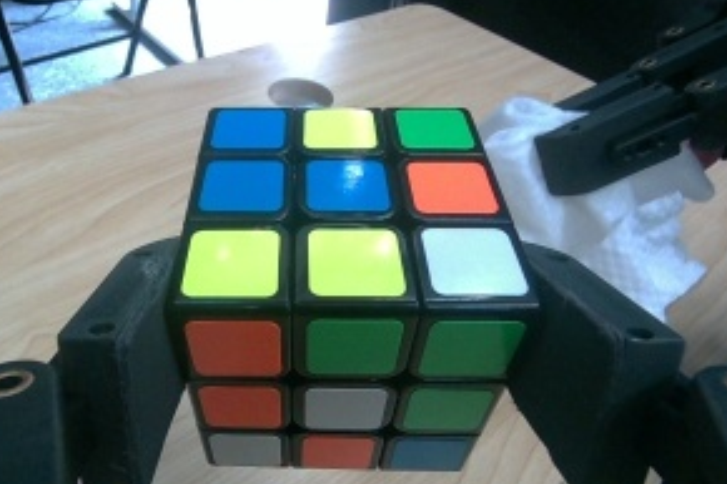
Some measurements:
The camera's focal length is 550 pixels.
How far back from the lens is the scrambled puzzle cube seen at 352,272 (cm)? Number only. 7.6
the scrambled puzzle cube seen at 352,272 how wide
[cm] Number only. 4.9
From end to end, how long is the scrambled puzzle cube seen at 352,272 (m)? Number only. 0.069
